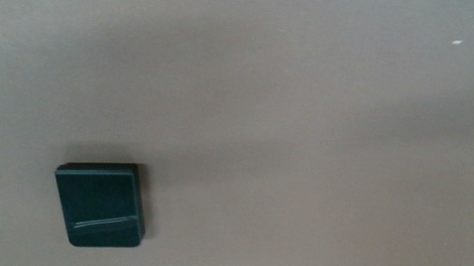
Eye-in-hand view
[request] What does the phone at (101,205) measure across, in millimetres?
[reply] Around 74 mm
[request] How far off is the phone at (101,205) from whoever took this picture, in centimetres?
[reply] Around 35.8 cm
